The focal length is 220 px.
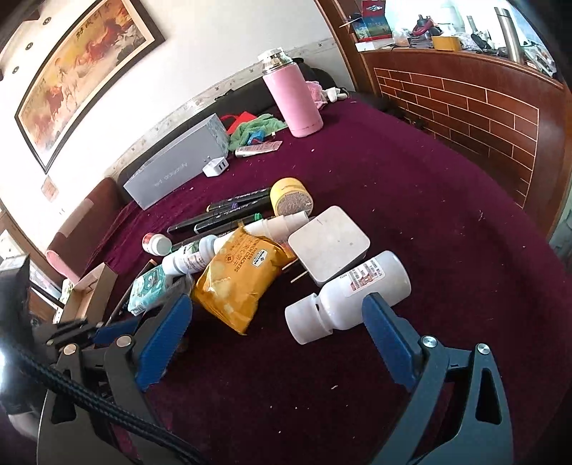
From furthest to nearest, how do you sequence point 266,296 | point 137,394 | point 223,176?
1. point 223,176
2. point 266,296
3. point 137,394

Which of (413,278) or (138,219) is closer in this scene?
(413,278)

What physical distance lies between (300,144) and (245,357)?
0.343 meters

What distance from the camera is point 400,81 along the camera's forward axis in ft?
2.329

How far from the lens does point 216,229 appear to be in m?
0.271

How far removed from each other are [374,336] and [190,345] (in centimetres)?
16.3

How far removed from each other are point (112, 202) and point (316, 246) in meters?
1.953

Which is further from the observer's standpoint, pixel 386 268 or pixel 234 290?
pixel 234 290

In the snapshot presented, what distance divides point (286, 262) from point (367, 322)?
0.269 feet

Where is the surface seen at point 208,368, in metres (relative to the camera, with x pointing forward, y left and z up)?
(0.154, 0.055, -0.111)

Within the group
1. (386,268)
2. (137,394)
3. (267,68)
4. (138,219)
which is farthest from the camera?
(138,219)

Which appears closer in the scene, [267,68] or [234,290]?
[234,290]

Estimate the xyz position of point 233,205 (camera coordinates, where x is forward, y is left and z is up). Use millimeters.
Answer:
(290, 55, 40)

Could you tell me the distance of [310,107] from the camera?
0.350m

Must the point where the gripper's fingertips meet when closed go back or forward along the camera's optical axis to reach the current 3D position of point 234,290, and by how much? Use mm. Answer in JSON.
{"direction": "forward", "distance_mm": 28}

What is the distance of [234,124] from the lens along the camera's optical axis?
1198 millimetres

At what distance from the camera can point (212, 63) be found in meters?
1.216

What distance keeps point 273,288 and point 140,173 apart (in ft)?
1.576

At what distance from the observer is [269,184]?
1.033 ft

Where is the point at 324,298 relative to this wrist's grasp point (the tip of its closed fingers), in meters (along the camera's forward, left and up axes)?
(0.001, -0.029, -0.003)

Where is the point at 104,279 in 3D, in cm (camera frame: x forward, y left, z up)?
(31.1, 31.1, -8.0)

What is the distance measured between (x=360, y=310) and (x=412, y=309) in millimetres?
40

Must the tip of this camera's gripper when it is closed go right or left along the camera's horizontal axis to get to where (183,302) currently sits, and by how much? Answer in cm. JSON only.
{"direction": "left", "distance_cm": 4.8}

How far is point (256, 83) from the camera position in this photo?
1263mm

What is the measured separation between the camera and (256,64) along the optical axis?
1265mm

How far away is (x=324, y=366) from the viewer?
122 millimetres

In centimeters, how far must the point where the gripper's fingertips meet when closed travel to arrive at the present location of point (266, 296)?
5.8
